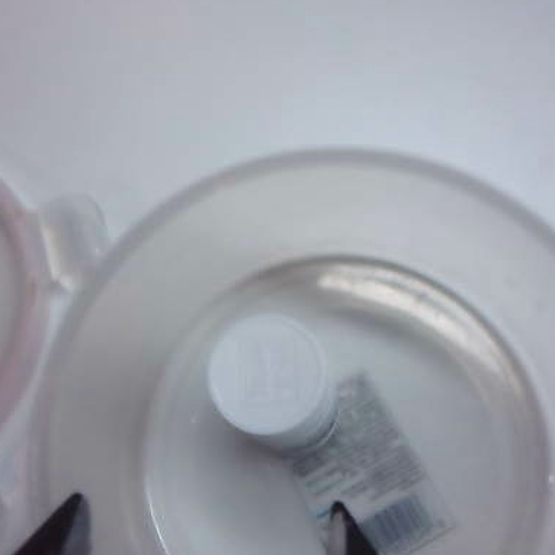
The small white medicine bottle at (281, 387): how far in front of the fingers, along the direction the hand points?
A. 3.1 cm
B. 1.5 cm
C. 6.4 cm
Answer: C. 6.4 cm
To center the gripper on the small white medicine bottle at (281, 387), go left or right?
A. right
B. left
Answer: A. right
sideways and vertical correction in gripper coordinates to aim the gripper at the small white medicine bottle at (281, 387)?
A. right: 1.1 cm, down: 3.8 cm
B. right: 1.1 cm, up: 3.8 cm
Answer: A. right: 1.1 cm, down: 3.8 cm
